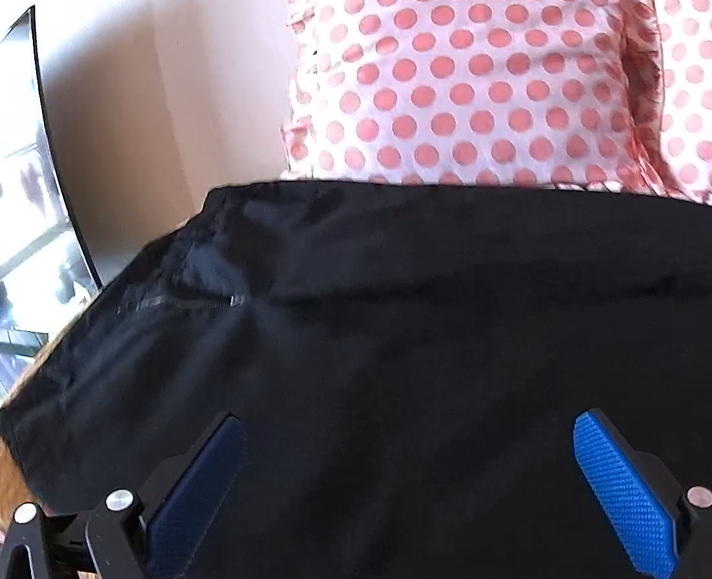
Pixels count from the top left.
- Distance between the surface at (x=594, y=2) and the surface at (x=285, y=182) please
(1) 18.6 in
(2) 26.6 in
- 1
- As seen in the photo, which lies farther from the camera: the surface at (x=95, y=190) or the surface at (x=246, y=227)?
(1) the surface at (x=246, y=227)
(2) the surface at (x=95, y=190)
- 2
- What depth would a depth sensor at the camera report for the surface at (x=285, y=182)?
(1) 95.0 in
(2) 20.1 in
(3) 206.8 in
(4) 43.7 in
- 2
- I need to know which is nearer the camera, the surface at (x=260, y=142) or the surface at (x=170, y=294).
(1) the surface at (x=260, y=142)
(2) the surface at (x=170, y=294)
- 2
- From where the camera is, is the surface at (x=623, y=530) the more distant one compared to the surface at (x=594, y=2)?
(1) Yes
(2) No
- 2
